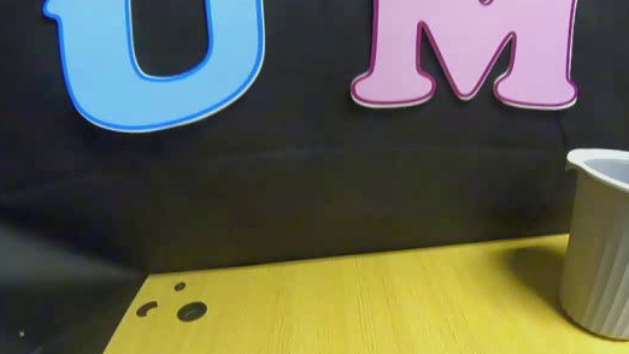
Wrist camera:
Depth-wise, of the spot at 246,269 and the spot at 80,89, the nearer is the spot at 80,89.
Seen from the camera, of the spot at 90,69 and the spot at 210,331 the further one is the spot at 210,331.
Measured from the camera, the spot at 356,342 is 18.6 in away.
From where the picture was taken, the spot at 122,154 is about 20.0 in away.
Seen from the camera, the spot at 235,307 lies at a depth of 22.9 in.
